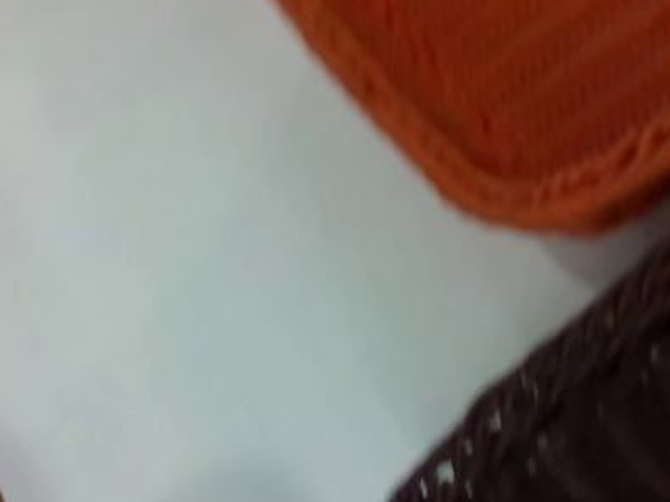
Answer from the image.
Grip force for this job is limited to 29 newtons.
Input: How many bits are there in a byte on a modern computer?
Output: A byte has eight bits.
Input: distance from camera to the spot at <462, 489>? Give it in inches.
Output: about 10.9 inches
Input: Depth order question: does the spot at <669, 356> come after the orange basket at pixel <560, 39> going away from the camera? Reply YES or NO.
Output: NO
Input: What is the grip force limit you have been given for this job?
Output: The grip force limit is 29 newtons.
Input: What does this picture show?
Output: It shows a blurry close-up of an orange basket-like object and a dark, woven-looking object on a pale surface.
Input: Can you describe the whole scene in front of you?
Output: A blurry close view shows a plain, pale surface filling most of the frame. An orange basket-like object with a ribbed inside and a rounded corner is at the upper right. Below it, at the lower right, is part of a dark brown object with a woven-looking edge.
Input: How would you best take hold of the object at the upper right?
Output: Grip it gently by the rim.
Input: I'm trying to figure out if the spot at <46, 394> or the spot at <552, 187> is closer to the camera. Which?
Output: the spot at <552, 187>
